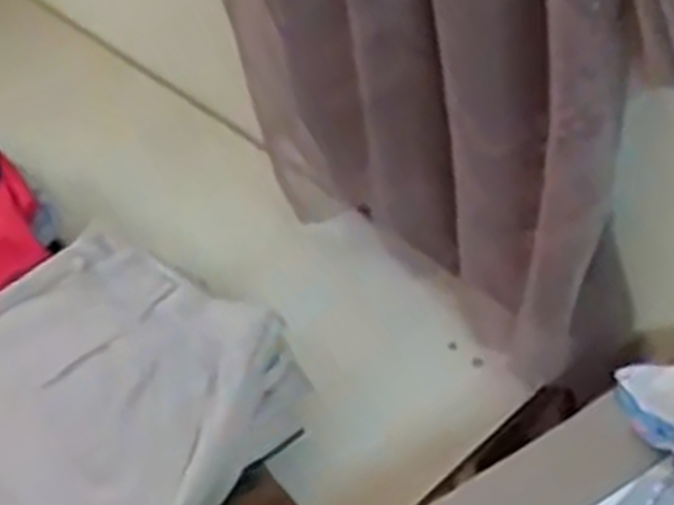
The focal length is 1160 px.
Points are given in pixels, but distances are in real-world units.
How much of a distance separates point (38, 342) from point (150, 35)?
27.24 inches

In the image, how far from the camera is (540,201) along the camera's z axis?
72.1 cm

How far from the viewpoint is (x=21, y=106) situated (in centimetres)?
126.4

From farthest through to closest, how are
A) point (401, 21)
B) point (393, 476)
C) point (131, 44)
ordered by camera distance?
point (131, 44)
point (393, 476)
point (401, 21)

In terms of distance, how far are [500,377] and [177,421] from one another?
0.268 meters

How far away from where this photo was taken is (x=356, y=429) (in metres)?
0.898

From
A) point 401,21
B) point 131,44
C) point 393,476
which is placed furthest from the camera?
point 131,44

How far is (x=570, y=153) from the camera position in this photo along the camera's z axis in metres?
0.670

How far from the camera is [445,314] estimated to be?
36.73 inches

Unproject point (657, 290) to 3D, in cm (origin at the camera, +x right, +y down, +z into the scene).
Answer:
(21.5, 2.7, 80.4)

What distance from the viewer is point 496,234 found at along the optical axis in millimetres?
803

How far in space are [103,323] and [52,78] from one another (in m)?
0.520

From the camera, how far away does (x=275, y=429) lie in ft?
2.817

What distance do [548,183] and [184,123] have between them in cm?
67.9

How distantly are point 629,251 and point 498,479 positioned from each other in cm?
17.1

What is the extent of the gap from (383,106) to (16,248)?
34.2cm

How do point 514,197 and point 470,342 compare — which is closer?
point 514,197

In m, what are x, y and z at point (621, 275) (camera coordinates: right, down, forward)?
(0.191, 0.016, 0.802)

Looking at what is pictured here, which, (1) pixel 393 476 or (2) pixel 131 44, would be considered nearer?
(1) pixel 393 476

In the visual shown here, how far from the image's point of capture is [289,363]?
0.881m

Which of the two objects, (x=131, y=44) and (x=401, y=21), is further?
(x=131, y=44)

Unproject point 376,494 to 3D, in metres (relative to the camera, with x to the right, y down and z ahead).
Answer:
(0.031, 0.187, 0.890)

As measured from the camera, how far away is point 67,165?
125.0cm
